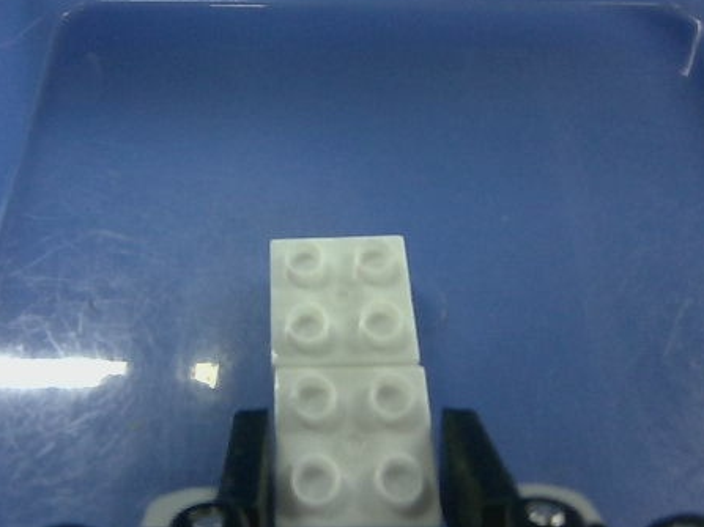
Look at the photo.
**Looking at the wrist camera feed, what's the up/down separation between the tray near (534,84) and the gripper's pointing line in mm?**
83 mm up

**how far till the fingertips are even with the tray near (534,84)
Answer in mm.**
81 mm

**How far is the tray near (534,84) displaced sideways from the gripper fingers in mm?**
62 mm to the right

